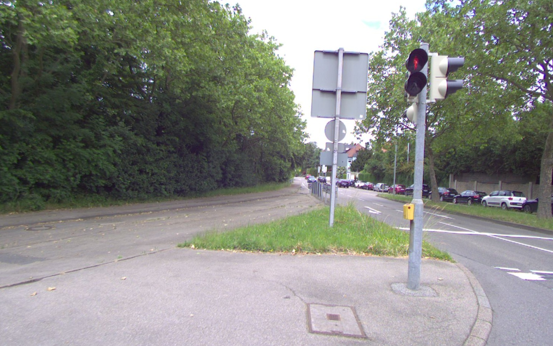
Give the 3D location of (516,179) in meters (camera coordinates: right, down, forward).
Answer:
(22.68, 0.53, 35.57)

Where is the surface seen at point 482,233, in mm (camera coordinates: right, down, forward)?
(6397, 1798, 11648)

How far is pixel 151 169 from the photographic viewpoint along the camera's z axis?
19043 mm

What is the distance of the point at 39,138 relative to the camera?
14.1m

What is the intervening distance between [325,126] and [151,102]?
12.2 meters

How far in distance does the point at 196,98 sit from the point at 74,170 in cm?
872

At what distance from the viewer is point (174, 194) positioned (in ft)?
68.1

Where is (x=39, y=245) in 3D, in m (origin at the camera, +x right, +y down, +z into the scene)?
(-5.33, 1.58, 8.43)

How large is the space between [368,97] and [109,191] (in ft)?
42.1

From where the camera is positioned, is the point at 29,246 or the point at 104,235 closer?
the point at 29,246

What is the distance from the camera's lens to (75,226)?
11.1 m

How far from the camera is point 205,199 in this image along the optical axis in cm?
2166

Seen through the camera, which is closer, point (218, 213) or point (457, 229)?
point (457, 229)

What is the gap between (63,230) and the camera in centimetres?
1028

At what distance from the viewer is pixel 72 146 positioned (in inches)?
594

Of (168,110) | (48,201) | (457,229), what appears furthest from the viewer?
(168,110)

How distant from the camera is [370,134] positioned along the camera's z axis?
30625 millimetres

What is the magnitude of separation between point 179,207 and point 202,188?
5.11m

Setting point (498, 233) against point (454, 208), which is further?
point (454, 208)

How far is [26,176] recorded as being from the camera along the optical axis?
13585 millimetres

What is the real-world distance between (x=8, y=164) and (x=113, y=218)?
13.5 feet

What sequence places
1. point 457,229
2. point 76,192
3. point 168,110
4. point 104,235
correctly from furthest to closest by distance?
1. point 168,110
2. point 76,192
3. point 457,229
4. point 104,235

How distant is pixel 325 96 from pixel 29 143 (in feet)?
36.2
